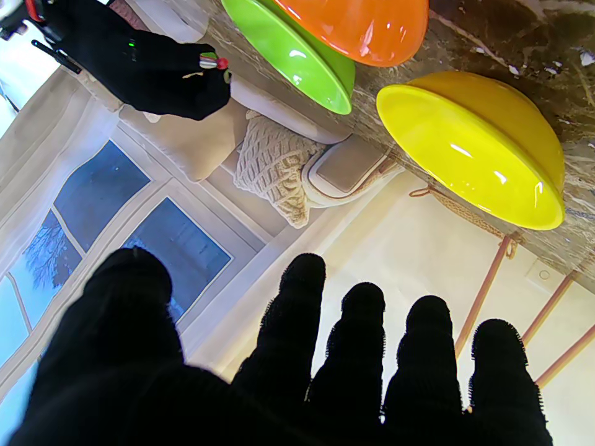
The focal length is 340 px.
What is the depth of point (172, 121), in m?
0.765
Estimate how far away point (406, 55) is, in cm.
16.2
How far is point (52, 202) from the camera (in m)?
0.765
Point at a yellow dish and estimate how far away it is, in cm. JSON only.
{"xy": [507, 168], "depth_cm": 25.3}
